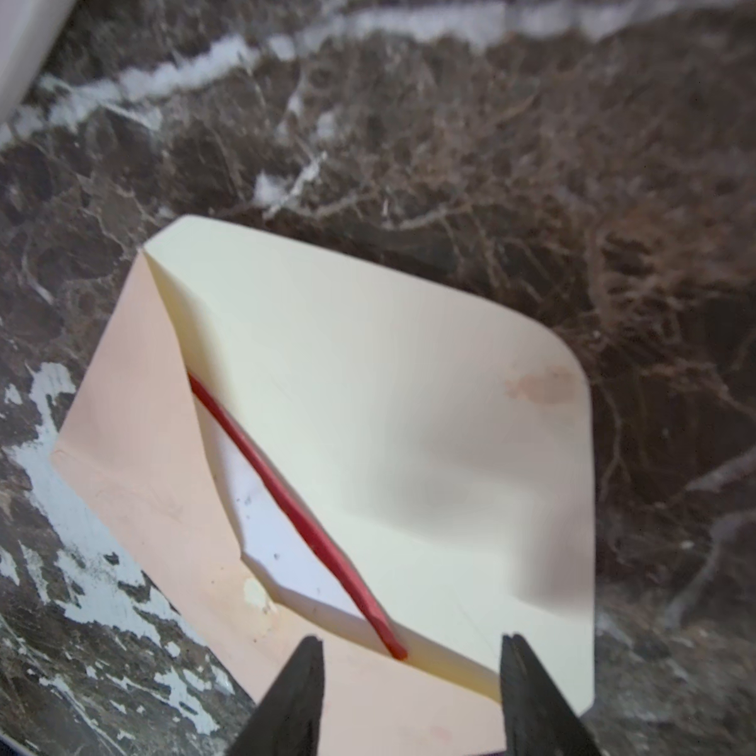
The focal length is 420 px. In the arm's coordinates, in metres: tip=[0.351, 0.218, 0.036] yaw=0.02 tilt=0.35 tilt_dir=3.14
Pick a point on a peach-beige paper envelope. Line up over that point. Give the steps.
Peach-beige paper envelope: pixel (406, 397)
Where the gripper would land: (432, 547)
Offset right in the picture ≈ -0.008 m
Offset up in the picture ≈ 0.039 m
Picture right, in the arm's axes = (cos(yaw), sin(yaw)) = (cos(0.02), sin(0.02)) = (1.000, 0.020)
Picture up, in the arm's axes = (-sin(yaw), cos(yaw)) = (-0.020, 1.000)
Move = offset right * picture right + offset up * picture up = -0.008 * (1.000, 0.020) + 0.039 * (-0.020, 1.000) = (-0.009, 0.039) m
New position = tip + move = (0.351, 0.218) + (-0.009, 0.039) = (0.342, 0.257) m
Length of the move = sqrt((-0.009)^2 + 0.039^2) = 0.040 m
Lined up to begin with (within 0.02 m)? 0.040 >= 0.02, so no
